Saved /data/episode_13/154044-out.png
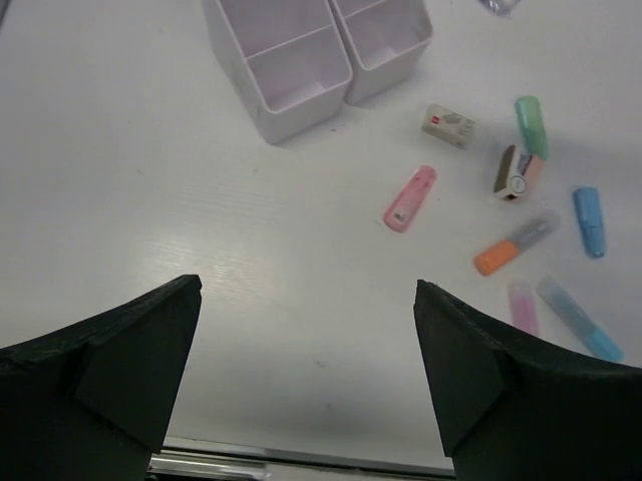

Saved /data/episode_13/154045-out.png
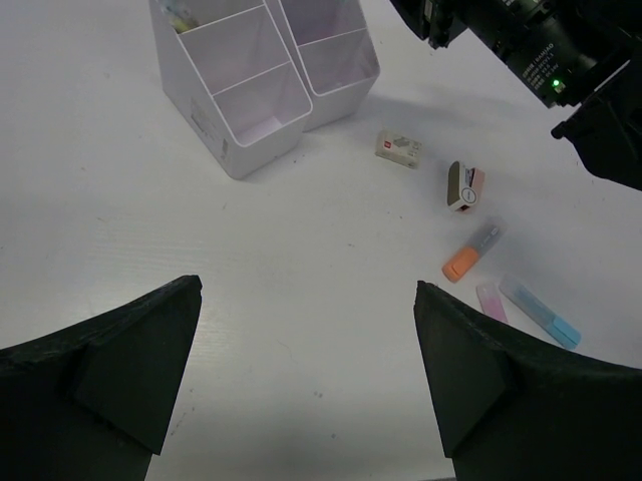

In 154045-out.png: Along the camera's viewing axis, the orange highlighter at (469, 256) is 46.3 cm out.
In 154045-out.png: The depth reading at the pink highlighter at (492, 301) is 46.9 cm.
